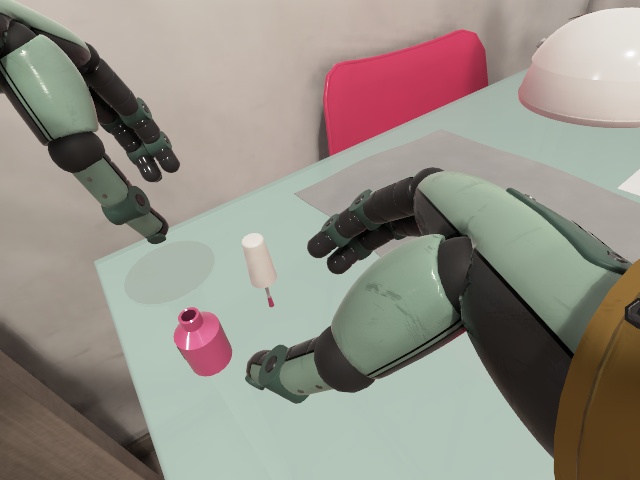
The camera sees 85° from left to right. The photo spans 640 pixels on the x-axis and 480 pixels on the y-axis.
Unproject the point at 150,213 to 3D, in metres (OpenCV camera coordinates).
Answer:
(-0.080, -0.013, 0.163)

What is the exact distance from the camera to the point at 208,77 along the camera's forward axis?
1.684 feet

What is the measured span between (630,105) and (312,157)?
47.8cm

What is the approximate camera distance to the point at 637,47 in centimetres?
42.2

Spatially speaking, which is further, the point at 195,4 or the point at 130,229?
the point at 130,229

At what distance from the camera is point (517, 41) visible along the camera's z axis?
0.826 m

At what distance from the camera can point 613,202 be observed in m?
0.345

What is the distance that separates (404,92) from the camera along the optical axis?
0.661m

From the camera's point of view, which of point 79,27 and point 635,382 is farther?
point 79,27

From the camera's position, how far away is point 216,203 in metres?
0.628

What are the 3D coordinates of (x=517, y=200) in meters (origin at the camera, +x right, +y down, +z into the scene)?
(0.046, -0.009, 0.081)

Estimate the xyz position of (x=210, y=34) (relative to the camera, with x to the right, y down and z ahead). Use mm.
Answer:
(-154, -289, 486)

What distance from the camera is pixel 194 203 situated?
606 millimetres

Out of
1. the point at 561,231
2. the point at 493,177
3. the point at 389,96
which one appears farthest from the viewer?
the point at 389,96

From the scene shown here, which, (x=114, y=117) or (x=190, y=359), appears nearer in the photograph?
(x=114, y=117)

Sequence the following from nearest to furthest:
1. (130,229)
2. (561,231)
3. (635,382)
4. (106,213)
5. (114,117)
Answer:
(635,382) < (561,231) < (106,213) < (114,117) < (130,229)

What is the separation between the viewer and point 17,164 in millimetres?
448

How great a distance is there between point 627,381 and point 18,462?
773 mm

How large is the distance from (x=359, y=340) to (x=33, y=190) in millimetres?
565

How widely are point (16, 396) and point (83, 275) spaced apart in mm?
184

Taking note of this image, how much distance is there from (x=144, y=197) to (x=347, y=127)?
49.8cm

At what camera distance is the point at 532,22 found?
0.819m

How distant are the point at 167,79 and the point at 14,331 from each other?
1.542 ft
